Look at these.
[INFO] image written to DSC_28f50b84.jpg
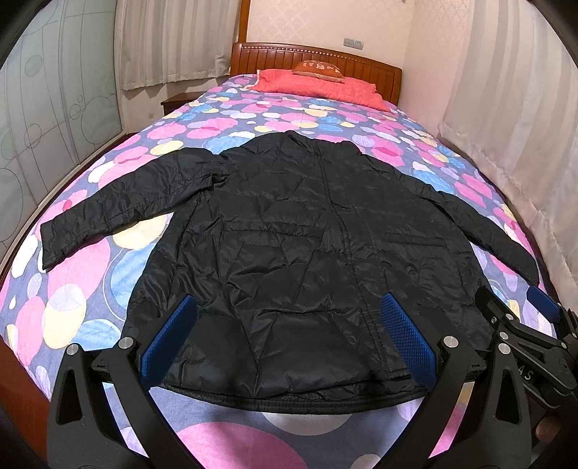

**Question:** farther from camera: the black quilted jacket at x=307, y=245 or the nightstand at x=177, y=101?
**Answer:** The nightstand

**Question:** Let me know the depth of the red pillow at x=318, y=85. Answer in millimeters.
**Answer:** 1225 mm

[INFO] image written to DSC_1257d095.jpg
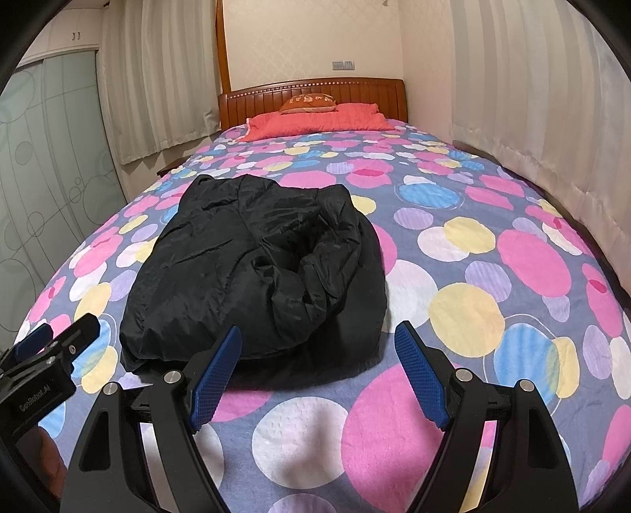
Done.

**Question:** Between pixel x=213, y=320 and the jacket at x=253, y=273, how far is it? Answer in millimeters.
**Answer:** 43 mm

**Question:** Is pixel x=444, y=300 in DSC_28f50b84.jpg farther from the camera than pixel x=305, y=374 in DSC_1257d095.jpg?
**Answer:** Yes

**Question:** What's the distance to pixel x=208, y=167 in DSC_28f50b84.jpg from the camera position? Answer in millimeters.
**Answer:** 384 mm

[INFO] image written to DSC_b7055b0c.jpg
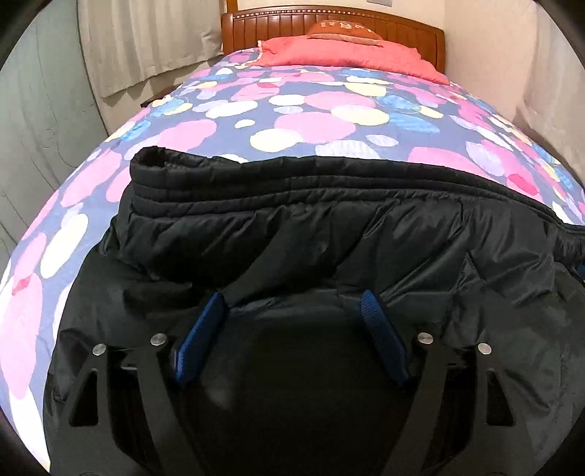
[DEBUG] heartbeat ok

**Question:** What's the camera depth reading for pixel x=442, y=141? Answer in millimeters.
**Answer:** 273 mm

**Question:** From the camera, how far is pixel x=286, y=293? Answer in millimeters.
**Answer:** 134 mm

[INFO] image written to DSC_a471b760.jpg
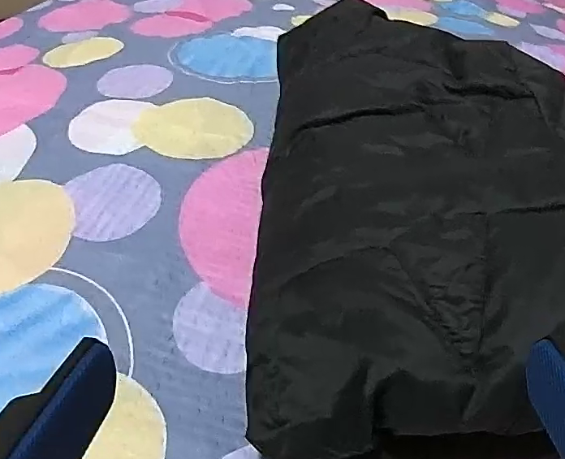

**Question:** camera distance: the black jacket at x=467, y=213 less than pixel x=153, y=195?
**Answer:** Yes

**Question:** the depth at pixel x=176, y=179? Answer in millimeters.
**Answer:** 353 mm

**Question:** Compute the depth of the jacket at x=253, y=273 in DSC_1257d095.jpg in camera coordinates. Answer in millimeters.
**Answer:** 162 mm

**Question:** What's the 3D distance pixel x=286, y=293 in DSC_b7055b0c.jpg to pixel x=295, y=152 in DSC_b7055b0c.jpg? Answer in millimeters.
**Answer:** 173 mm

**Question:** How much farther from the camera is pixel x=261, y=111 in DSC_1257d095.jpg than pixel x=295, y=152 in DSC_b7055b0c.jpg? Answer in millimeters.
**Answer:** 1315 mm

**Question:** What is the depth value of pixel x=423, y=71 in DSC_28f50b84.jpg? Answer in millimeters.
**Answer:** 1074 mm

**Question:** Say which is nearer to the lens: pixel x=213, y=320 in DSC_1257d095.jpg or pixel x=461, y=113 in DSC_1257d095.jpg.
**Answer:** Pixel x=213, y=320 in DSC_1257d095.jpg

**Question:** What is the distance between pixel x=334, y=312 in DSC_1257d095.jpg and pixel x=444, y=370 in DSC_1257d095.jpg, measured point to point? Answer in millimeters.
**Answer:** 141 mm

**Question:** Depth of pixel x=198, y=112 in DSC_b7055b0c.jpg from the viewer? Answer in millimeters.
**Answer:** 396 mm

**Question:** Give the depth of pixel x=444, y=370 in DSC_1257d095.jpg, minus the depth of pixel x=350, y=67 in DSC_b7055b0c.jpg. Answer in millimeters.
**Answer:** -675 mm

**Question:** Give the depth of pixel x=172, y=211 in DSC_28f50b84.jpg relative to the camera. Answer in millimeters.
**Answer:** 340 mm

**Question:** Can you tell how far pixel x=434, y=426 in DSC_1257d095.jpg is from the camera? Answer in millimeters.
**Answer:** 154 mm

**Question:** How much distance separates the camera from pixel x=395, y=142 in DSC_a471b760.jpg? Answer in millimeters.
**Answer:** 243 mm

